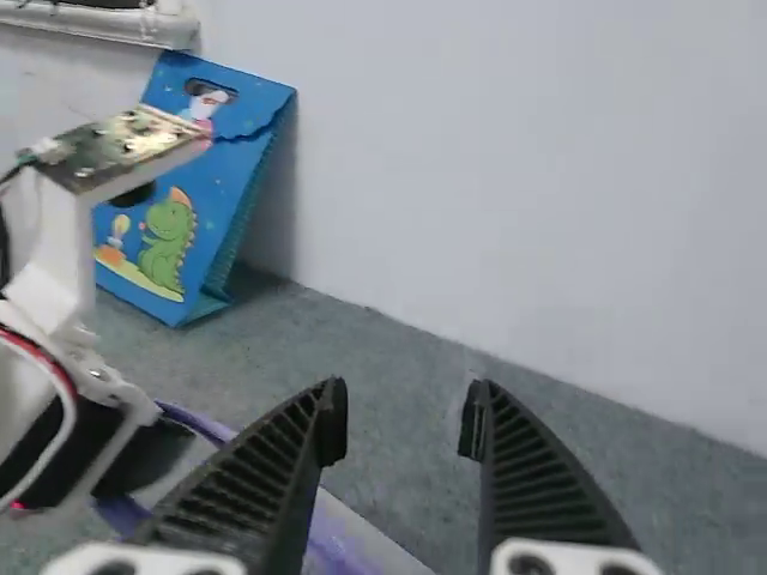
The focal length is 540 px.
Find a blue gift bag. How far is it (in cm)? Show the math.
Location: (165, 248)
Opposite edges: (145, 309), (222, 66)
Size in pixels = sqrt((222 - 145)^2 + (309 - 66)^2) = 255 px
Real size: about 25.5 cm
Distance = focal length * real size / size in pixels = 540 * 25.5 / 255 = 54.0 cm
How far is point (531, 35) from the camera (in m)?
0.399
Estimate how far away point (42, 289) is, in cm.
13.7
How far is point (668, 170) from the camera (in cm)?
38.8
